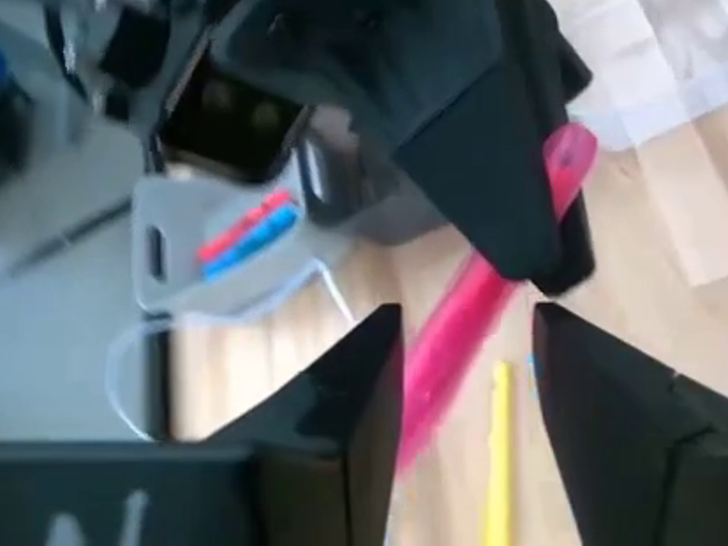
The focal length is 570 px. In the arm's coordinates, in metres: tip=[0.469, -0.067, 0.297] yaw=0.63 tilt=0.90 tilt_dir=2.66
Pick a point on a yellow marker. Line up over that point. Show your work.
Yellow marker: at (499, 518)
Going straight down, the gripper lands at: (476, 335)
Gap right in the image: about -0.118 m (measured parallel to the ground, though from here the point appears right of the landing spot)
Gap up in the image: about -0.043 m
Image right, in the arm's axes = (cos(yaw), sin(yaw)) = (cos(0.63), sin(0.63)) = (0.808, 0.589)
Image up, in the arm's axes = (-sin(yaw), cos(yaw)) = (-0.589, 0.808)
Move = gap right * image right + gap up * image up = -0.118 * (0.808, 0.589) + (-0.043) * (-0.589, 0.808) = (-0.070, -0.104) m
Target = tip + move = (0.469, -0.067) + (-0.070, -0.104) = (0.399, -0.171) m
Length of the move = sqrt((-0.070)^2 + (-0.104)^2) = 0.125 m
Already lined up (within 0.02 m)? 0.125 >= 0.02, so no
